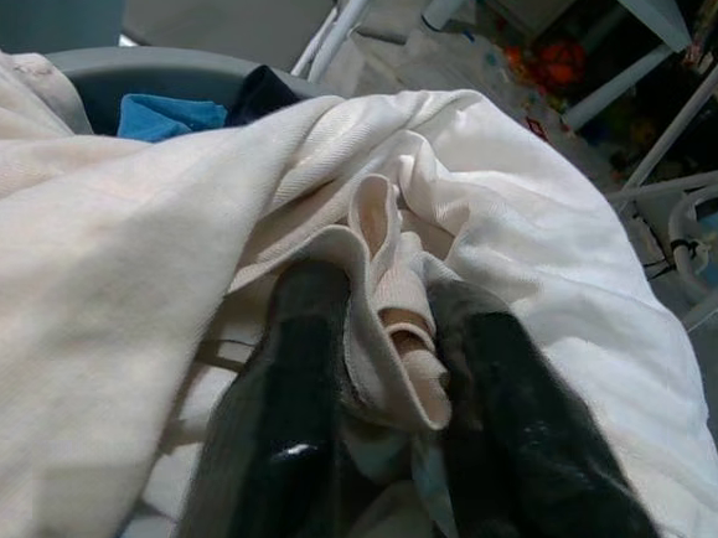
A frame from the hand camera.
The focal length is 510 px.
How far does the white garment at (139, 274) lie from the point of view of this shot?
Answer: 2.9 inches
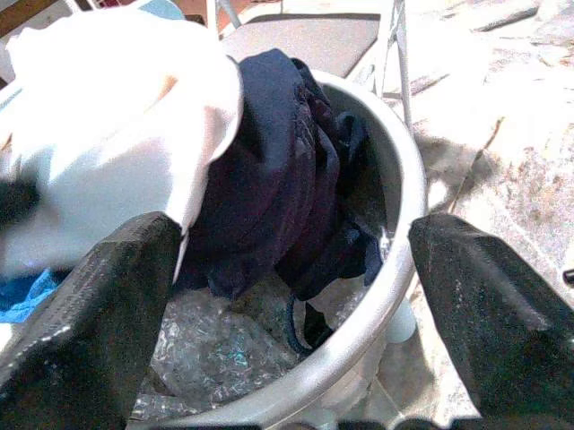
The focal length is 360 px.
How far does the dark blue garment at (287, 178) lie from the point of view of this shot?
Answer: 7.3 inches
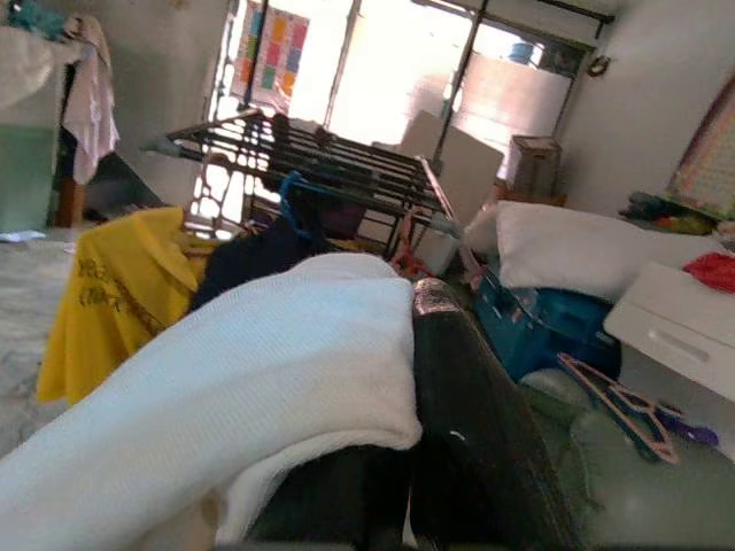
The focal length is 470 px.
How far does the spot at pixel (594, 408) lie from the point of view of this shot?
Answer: 34.8 inches
